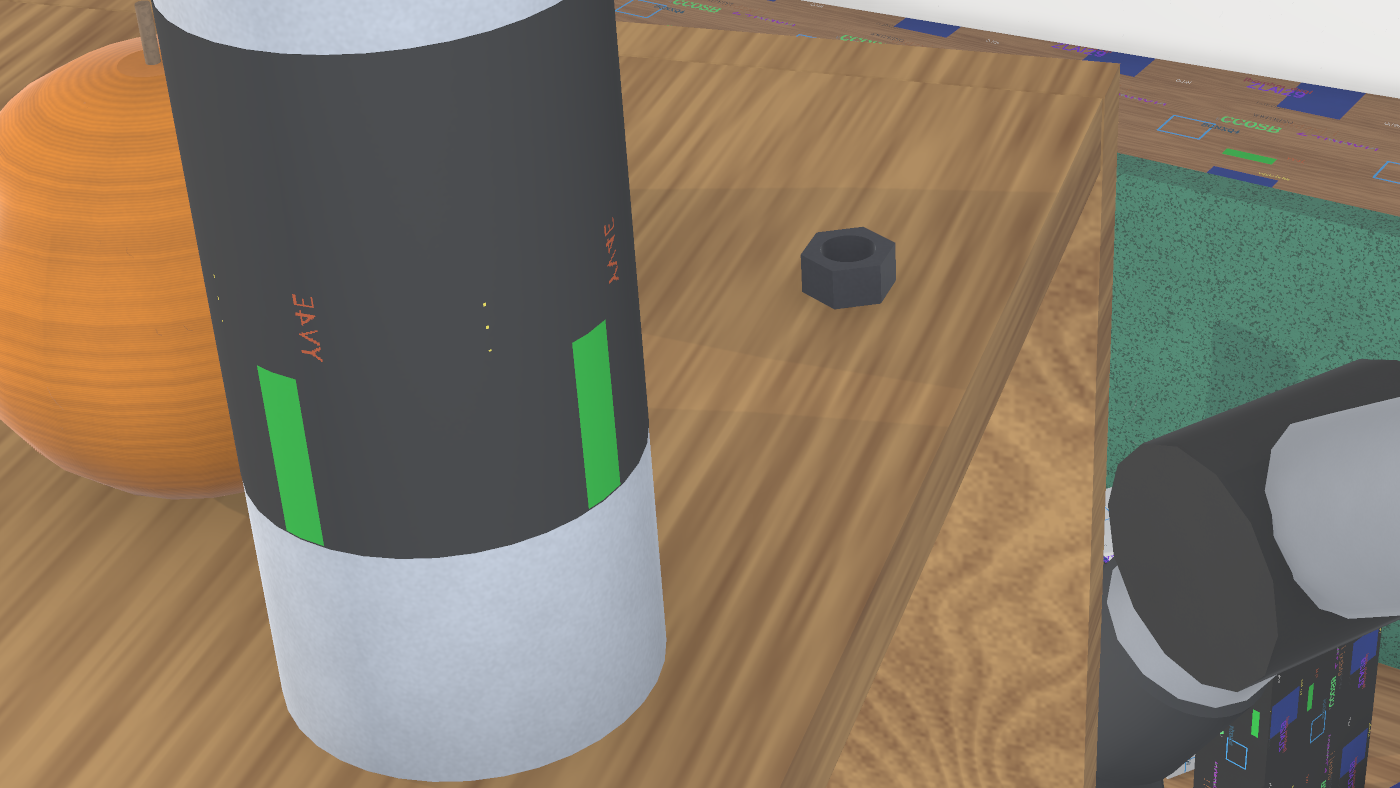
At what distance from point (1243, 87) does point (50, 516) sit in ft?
11.611

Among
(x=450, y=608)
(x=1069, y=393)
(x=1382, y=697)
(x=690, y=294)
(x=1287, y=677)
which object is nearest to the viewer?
(x=450, y=608)

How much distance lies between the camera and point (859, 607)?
0.387 m

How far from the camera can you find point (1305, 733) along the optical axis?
3.632ft

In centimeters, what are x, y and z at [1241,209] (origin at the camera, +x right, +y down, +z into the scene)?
(26.7, -9.1, 120.9)

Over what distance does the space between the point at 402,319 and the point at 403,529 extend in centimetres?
3.3

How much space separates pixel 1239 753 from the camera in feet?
3.609

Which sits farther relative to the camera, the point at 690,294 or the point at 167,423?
the point at 690,294

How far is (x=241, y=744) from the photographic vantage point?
14.47 inches

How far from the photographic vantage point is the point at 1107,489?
1.302m

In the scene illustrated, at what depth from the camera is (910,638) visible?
63.6 cm

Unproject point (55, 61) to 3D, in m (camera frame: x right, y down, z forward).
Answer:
(-0.155, -0.080, 0.591)

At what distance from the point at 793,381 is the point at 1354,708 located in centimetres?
75.9

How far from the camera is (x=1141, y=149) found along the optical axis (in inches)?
143.14

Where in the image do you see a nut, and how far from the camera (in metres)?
[848, 267], 0.464 metres

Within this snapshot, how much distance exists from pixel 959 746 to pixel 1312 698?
49.6cm

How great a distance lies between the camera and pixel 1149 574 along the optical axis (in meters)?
0.809

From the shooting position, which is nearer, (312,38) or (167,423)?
(312,38)
